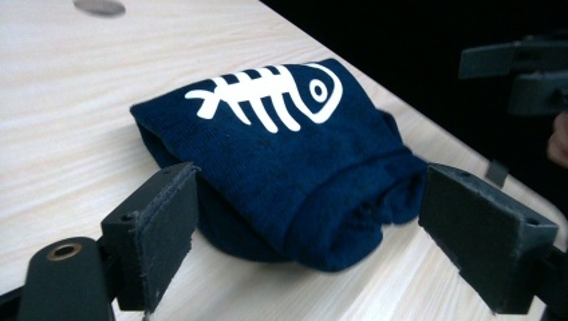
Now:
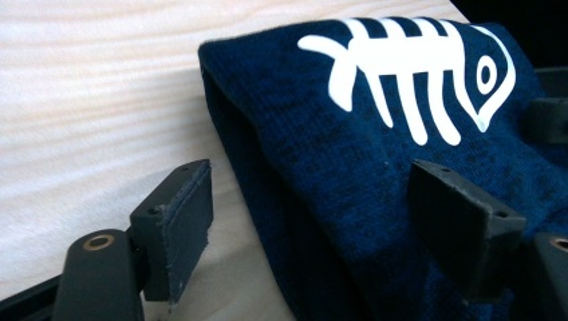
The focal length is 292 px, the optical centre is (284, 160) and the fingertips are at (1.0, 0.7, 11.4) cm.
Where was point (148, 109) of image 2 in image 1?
[106, 150]
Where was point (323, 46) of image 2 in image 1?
[199, 94]
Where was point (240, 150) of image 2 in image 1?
[165, 160]
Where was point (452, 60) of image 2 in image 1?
[286, 87]
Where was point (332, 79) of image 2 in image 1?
[201, 108]
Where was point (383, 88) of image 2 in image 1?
[242, 108]
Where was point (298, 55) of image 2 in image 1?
[183, 101]
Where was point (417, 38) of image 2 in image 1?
[258, 79]
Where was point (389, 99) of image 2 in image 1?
[247, 113]
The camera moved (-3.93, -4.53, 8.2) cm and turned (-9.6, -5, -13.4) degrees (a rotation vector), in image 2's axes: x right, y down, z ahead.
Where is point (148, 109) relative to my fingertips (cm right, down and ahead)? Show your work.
Same point in image 1: (106, 150)
Lens distortion: small
Corrected for the turn = (106, 150) rotated by (9.6, 5, 13.4) degrees = (147, 64)
Parallax in y = 64 - 109 = -45 px
Pixels from centre = 64 - 160 = -96 px
Depth = (focal length * move down - pixels from centre * move ahead) / parallax = (292 * (-4.53) - (-96) * 8.2) / (-45) = (-1322.76 - (-787.2)) / (-45) = -535.56 / (-45) = 11.9 cm
Right of the camera = (x - centre x) * depth / focal length = (148 - 284) * 11.9 / 292 = -5.5 cm
Down from the camera = (y - centre y) * depth / focal length = (109 - 160) * 11.9 / 292 = -2.1 cm
From the fingertips = (right, down, depth) - fingertips = (-5.5, -2.1, 11.9) - (1.0, 0.7, 11.4) = (-6.5, -2.8, 0.5) cm
Between the fingers? no
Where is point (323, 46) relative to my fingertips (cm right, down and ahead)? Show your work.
Same point in image 1: (199, 94)
Lens distortion: small
Corrected for the turn = (199, 94) rotated by (9.6, 5, 13.4) degrees = (246, 26)
Parallax in x = 246 - 323 = -77 px
Pixels from centre = 246 - 284 = -38 px
Depth = (focal length * move right - pixels from centre * move ahead) / parallax = (292 * (-3.93) - (-38) * 8.2) / (-77) = (-1147.56 - (-311.6)) / (-77) = -835.96 / (-77) = 10.9 cm
Right of the camera = (x - centre x) * depth / focal length = (323 - 284) * 10.9 / 292 = 1.5 cm
Down from the camera = (y - centre y) * depth / focal length = (46 - 160) * 10.9 / 292 = -4.3 cm
From the fingertips = (right, down, depth) - fingertips = (1.5, -4.3, 10.9) - (1.0, 0.7, 11.4) = (0.5, -5.0, -0.5) cm
Between the fingers? no
